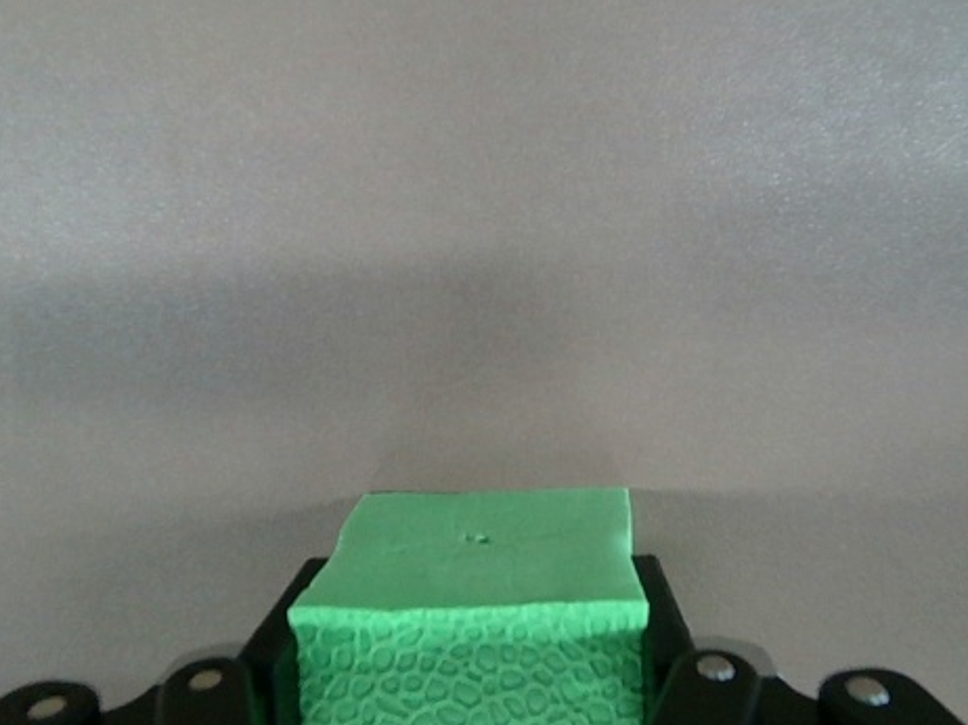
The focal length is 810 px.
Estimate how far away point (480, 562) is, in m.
0.140
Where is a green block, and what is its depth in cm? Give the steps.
Position in the image: (468, 627)
Endpoints: (298, 643), (640, 643)
Apparent span = 640 − 298 = 342 px
Physical span ≈ 5.3 cm
Depth = focal length × physical span / apparent span = 810 × 5.3 / 342 = 12.6 cm
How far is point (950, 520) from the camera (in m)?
0.180
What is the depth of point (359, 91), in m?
0.178
